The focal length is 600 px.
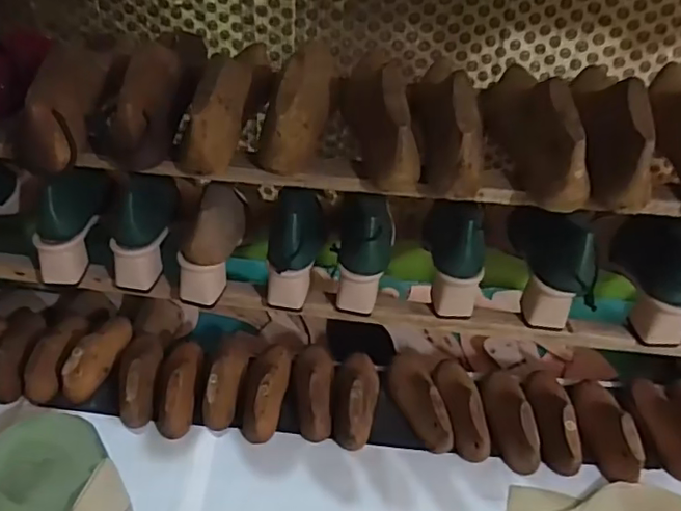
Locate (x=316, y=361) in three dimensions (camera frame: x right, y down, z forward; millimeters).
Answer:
(-31, 132, 739)

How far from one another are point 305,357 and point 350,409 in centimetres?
11.3

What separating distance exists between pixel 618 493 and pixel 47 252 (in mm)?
704

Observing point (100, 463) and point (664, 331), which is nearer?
point (100, 463)

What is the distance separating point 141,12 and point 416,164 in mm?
525

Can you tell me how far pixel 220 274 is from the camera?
2.276ft

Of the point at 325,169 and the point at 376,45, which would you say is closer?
the point at 325,169

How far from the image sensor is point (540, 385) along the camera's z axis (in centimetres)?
77.0

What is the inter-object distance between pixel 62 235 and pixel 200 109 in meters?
0.268

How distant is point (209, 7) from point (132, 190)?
0.326 m

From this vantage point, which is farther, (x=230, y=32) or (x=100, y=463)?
(x=230, y=32)

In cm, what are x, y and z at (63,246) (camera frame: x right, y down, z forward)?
(-33.3, -1.1, 69.8)

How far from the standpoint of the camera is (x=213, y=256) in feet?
2.197

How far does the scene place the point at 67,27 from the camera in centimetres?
86.8

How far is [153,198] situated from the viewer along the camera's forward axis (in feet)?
2.340

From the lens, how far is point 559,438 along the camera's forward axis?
2.318ft

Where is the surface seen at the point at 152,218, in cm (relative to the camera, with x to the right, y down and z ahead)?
(-22.9, -4.5, 71.1)

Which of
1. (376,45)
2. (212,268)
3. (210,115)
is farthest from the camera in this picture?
(376,45)

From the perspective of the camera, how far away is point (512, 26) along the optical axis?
835mm

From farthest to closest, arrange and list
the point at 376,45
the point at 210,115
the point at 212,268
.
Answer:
the point at 376,45 > the point at 212,268 > the point at 210,115

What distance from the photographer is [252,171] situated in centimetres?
60.1

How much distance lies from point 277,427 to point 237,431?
0.049 m

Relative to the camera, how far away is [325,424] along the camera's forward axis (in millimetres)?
700
